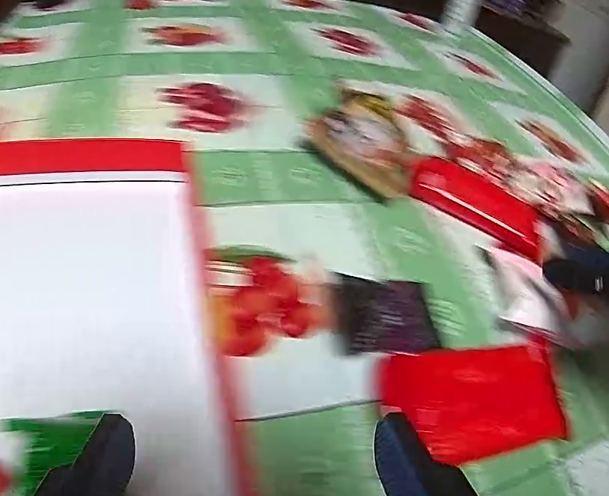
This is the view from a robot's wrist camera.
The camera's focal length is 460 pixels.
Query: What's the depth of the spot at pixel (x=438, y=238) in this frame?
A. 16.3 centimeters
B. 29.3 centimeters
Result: B
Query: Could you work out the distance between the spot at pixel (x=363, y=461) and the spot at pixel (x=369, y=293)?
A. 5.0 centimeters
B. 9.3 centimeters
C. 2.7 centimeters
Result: B
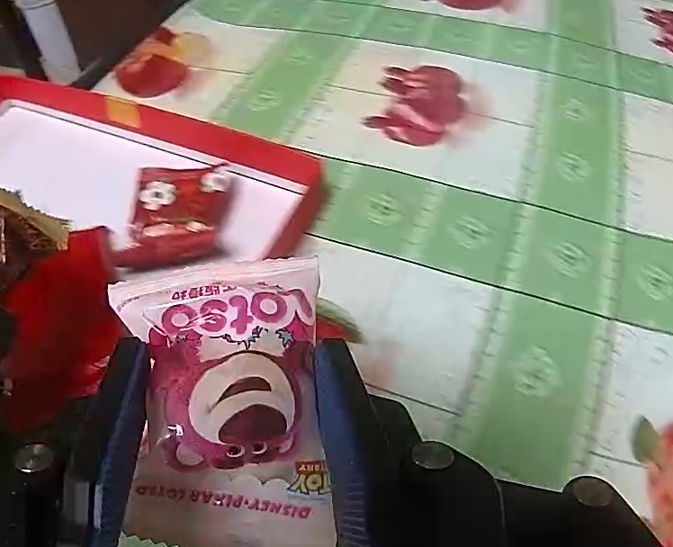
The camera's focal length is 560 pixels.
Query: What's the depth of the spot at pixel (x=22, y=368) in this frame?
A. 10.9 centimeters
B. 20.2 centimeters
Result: B
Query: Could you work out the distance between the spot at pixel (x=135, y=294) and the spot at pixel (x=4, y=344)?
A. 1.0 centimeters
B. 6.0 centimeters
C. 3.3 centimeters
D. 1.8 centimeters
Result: B
